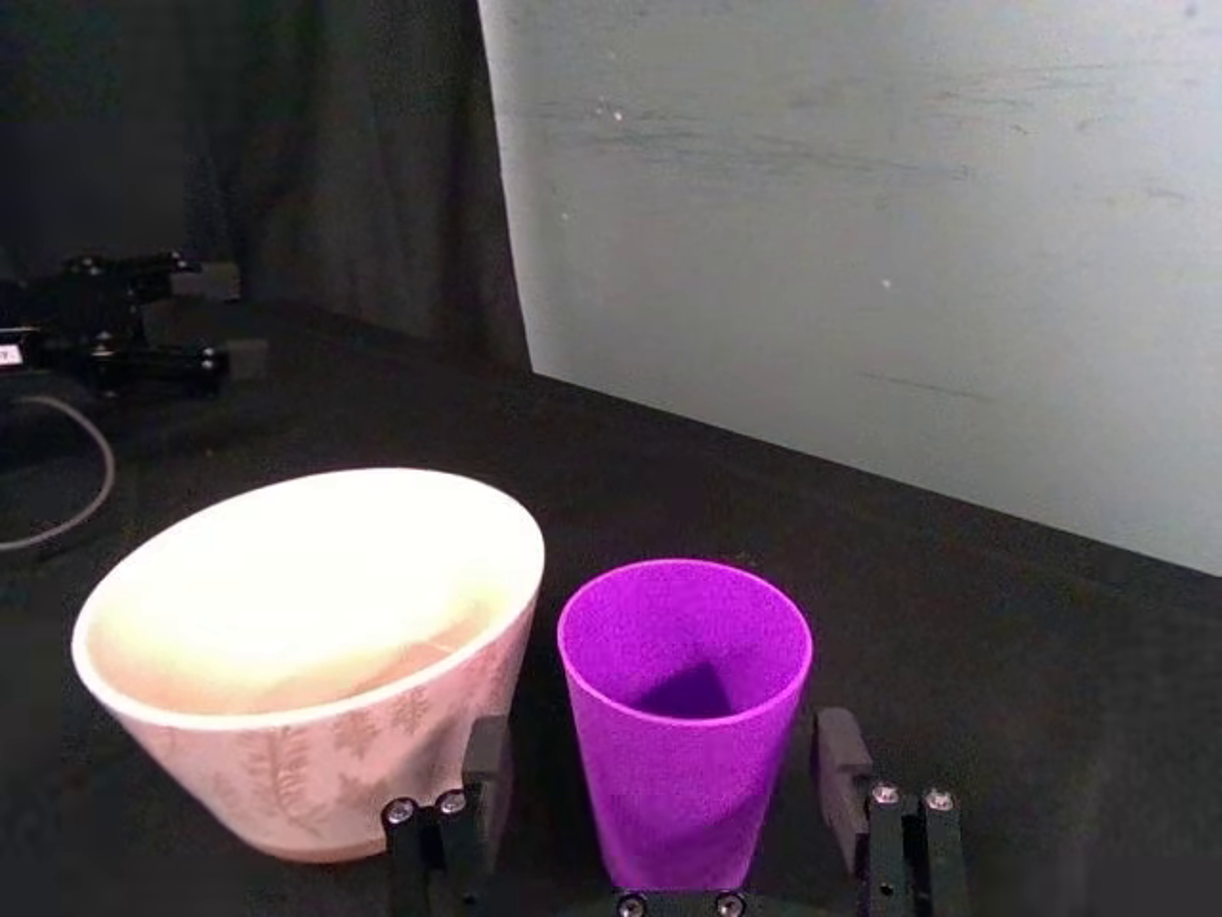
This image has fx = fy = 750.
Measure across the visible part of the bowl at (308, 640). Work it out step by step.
Actual size ≈ 12.8 cm
Edge pixels: (181, 784), (482, 483)
Size in the image = √((482 − 181)² + (784 − 483)²) = 426 px
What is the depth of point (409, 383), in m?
0.590
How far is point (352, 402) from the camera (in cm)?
56.0
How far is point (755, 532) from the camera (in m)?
0.393
